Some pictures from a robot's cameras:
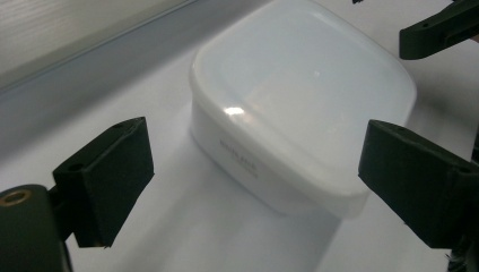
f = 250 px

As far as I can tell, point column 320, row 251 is 15.8 cm from the camera.
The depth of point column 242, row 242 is 15.0 cm.
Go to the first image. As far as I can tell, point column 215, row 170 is 16.8 cm from the camera.
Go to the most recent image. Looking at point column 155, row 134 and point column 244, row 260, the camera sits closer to point column 244, row 260.
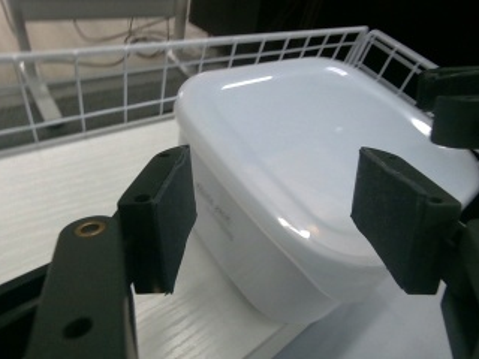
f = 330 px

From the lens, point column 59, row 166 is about 41.6 cm away.
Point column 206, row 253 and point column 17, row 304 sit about 30.8 cm from each other.
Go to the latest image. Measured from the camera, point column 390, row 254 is 9.4 cm away.
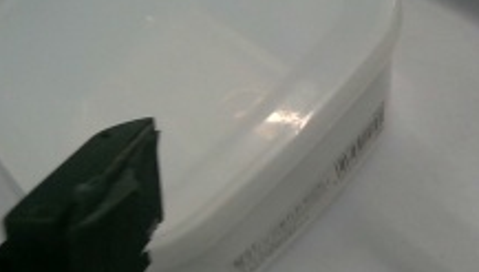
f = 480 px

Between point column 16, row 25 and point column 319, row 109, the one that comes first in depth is point column 319, row 109.
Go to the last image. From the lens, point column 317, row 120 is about 11.4 cm away.
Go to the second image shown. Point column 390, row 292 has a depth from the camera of 40.5 cm.
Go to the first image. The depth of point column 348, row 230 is 16.9 cm.
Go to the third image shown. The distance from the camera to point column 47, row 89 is 14.4 cm.
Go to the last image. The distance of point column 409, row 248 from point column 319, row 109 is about 7.0 cm.
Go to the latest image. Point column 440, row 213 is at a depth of 15.7 cm.
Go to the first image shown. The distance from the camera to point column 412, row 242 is 17.6 cm.
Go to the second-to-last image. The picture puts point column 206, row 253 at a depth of 37.0 cm.
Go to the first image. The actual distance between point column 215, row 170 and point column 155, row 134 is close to 4.9 cm.
